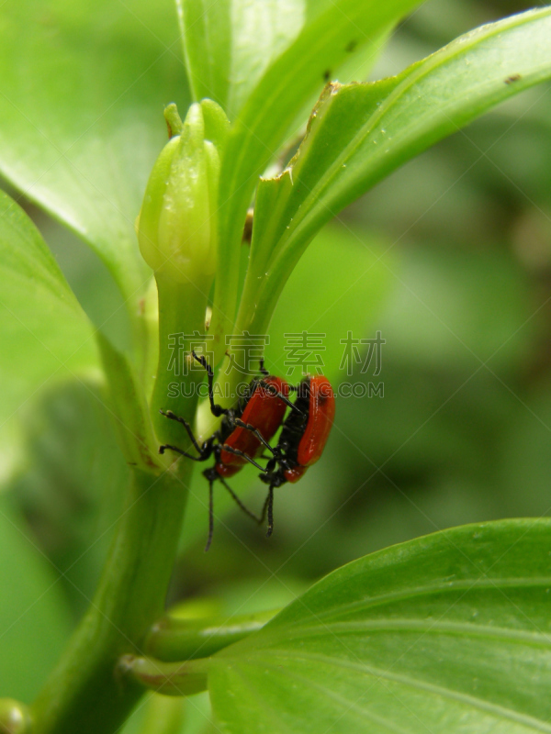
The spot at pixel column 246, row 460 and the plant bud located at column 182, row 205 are 1.1 in apart.
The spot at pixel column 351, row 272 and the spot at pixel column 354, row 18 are 1.2 in apart.
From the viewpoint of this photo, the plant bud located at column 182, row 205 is 2.3 in away.
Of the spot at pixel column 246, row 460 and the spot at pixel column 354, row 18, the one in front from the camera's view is the spot at pixel column 354, row 18.
